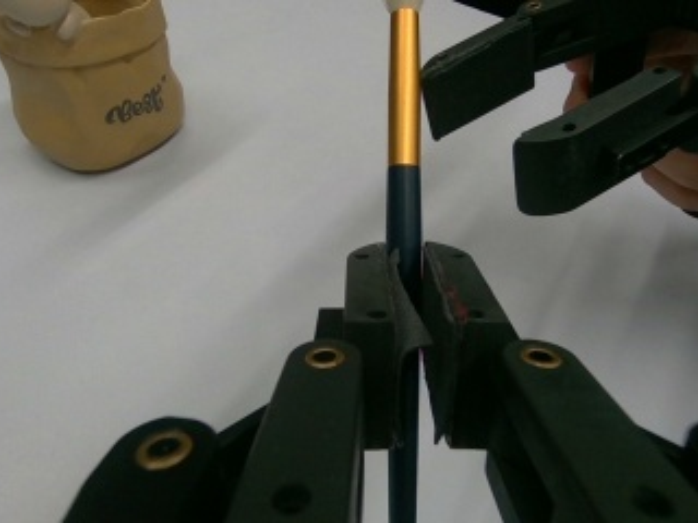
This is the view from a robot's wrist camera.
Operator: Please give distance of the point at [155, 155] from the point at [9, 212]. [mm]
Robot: 77 millimetres
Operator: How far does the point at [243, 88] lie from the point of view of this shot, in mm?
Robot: 326 millimetres or so.
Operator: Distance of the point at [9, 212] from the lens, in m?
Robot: It's about 0.237 metres away.
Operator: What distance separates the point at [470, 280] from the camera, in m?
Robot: 0.076 metres.
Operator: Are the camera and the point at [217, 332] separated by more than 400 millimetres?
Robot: nope
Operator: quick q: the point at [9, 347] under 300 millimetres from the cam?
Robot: yep
